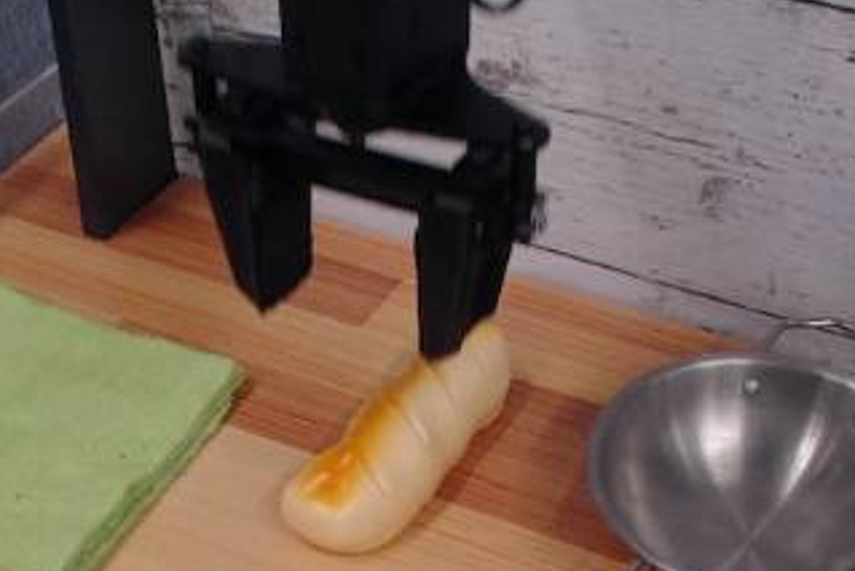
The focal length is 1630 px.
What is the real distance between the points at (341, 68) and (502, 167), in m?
0.045
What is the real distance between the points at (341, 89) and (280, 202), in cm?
5.5
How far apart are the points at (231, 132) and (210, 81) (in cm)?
1.7
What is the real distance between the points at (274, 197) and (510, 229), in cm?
7.5
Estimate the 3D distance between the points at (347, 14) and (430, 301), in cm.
7.3
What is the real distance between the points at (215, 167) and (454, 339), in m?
0.076
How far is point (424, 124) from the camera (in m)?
0.385
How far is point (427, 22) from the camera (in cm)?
39.1
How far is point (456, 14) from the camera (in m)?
0.403
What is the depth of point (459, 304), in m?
0.407
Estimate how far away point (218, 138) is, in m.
0.412
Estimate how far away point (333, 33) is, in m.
0.378
